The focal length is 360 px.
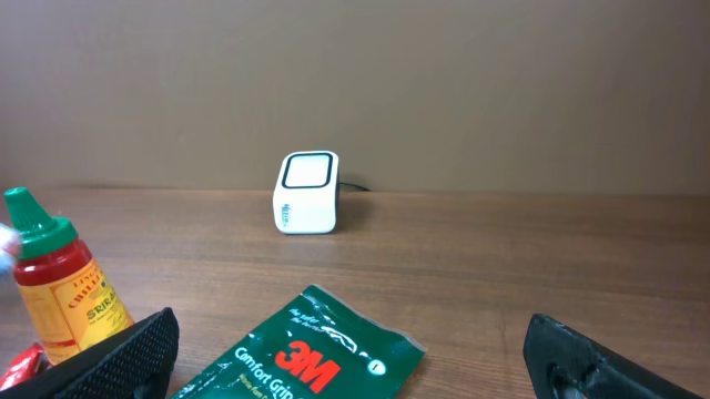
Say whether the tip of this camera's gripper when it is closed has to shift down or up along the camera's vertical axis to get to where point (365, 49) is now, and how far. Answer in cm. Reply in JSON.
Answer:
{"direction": "up", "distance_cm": 26.2}

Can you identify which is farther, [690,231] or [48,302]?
[690,231]

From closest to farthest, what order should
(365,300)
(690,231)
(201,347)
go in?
(201,347), (365,300), (690,231)

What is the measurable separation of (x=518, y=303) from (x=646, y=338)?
10.4 cm

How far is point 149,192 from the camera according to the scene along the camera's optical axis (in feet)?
2.37

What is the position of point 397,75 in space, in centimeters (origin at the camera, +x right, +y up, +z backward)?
(7.1, 18.9, -55.4)

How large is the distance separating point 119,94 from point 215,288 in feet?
1.53

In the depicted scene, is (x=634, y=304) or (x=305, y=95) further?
(x=305, y=95)

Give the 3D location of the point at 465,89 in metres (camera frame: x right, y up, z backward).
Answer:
(0.173, 0.166, -0.545)

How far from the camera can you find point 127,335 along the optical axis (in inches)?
3.01

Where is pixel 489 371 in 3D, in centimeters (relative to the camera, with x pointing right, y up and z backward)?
(11.4, -14.3, -29.4)

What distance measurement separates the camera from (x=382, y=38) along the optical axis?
1.756 ft

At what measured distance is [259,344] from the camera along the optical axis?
31.3cm

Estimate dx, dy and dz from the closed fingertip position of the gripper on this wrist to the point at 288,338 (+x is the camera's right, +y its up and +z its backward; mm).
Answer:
(-55, -89, -223)

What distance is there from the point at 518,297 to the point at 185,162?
2.034ft

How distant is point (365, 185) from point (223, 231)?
9.95 inches

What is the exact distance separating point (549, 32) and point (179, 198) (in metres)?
0.67

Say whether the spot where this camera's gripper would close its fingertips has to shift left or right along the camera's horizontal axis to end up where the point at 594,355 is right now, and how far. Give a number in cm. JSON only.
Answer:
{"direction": "right", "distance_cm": 4.7}

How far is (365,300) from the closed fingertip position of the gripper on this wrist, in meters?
0.30

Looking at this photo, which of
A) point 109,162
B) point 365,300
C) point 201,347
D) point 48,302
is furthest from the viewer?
point 109,162

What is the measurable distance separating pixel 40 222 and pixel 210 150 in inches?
17.69

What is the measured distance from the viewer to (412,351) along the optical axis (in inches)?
12.13

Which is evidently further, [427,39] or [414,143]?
[414,143]

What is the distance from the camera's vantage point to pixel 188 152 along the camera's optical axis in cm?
68.8

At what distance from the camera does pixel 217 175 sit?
69.8cm

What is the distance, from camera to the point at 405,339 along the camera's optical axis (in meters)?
0.32

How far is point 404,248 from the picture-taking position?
0.47 metres
